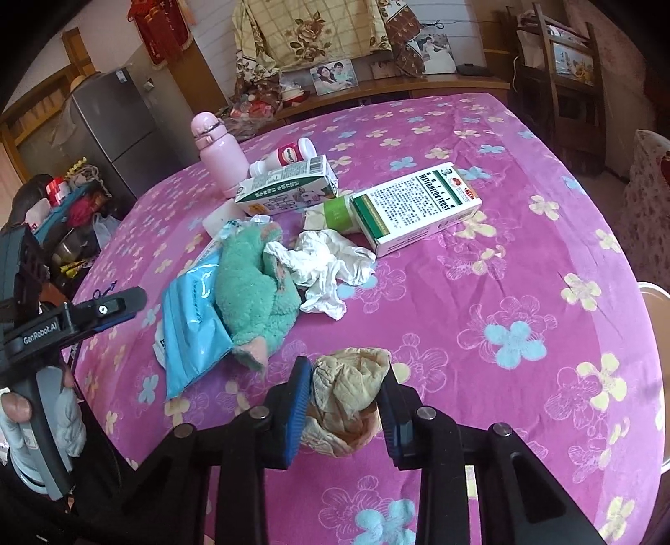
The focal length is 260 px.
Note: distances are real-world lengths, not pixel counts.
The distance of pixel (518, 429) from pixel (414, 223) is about 159 mm.
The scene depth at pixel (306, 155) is 346 mm.
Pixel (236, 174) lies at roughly 374 mm from the camera.
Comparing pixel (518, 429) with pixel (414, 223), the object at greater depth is pixel (414, 223).
